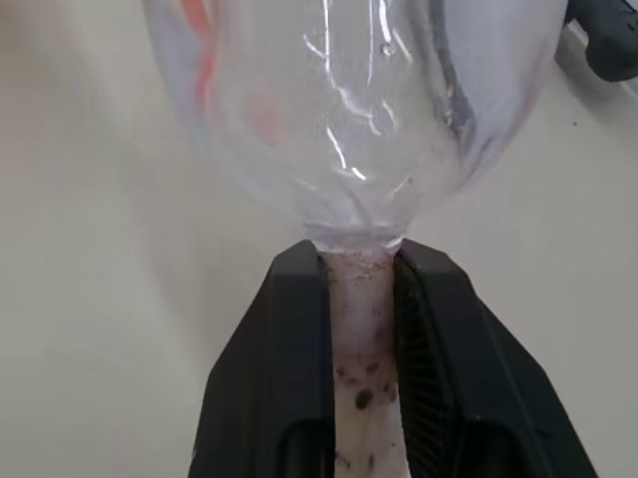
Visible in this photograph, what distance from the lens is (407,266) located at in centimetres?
8.3

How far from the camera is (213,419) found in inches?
2.46

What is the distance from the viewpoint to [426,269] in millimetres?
80

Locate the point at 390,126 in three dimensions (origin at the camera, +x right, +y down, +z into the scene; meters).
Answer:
(0.011, -0.017, 0.083)

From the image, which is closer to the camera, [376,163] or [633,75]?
[376,163]

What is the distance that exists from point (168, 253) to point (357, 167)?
0.347 ft

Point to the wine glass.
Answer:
(355, 55)

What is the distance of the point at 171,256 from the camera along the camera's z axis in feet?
0.56

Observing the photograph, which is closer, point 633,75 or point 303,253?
point 303,253

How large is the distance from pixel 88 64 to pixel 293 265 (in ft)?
0.51

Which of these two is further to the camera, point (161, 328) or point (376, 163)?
point (161, 328)

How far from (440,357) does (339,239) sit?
2.4 cm

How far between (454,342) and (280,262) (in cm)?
2.9

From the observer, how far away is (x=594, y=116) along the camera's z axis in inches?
16.80

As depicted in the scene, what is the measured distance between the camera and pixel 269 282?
0.259ft

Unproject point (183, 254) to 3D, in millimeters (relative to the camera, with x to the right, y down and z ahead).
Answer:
(-44, 5, 173)

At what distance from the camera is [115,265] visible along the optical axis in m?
0.16

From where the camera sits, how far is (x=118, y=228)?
168mm
